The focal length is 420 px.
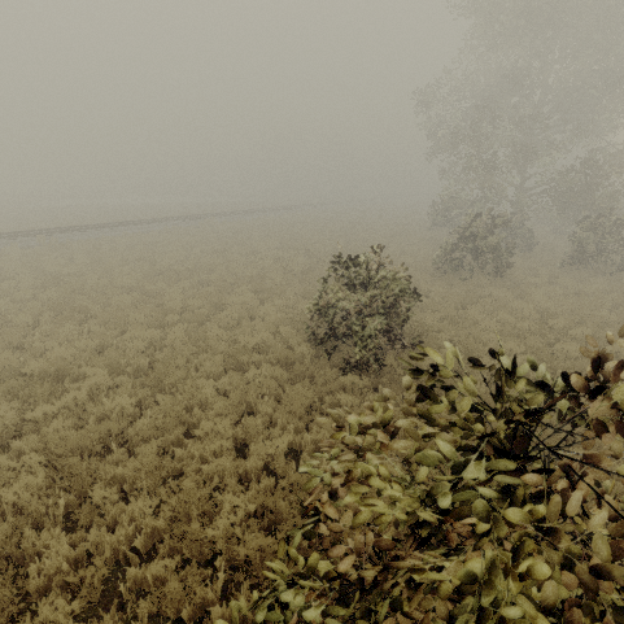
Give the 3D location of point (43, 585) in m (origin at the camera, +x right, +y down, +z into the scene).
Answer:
(-3.16, 3.21, 4.89)

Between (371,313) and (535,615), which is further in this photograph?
(371,313)

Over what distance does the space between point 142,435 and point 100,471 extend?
3.72 ft

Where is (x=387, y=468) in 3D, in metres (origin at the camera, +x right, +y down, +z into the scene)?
(0.55, 1.15, 3.07)

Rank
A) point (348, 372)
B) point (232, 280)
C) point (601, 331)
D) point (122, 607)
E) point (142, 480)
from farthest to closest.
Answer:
point (232, 280) > point (601, 331) > point (348, 372) > point (142, 480) > point (122, 607)

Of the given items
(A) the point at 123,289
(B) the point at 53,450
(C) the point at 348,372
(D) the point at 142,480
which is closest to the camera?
(D) the point at 142,480

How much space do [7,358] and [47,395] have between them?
265 centimetres

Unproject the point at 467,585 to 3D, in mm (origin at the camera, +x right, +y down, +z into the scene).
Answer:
(792, 1396, 2157)

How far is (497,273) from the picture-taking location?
18.0m

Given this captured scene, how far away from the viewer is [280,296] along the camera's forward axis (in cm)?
1556

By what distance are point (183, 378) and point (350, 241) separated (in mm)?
19473

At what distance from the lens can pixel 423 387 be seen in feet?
8.80

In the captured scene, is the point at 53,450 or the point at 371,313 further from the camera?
the point at 371,313

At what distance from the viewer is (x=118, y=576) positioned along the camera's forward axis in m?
5.18

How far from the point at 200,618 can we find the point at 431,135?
3327 centimetres

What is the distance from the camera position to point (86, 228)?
2844cm

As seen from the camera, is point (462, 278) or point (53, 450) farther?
point (462, 278)

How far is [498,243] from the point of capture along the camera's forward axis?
687 inches

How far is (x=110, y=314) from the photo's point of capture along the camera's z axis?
41.6ft

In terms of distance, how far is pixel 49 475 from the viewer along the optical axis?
21.8ft

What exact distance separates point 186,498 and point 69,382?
5171mm
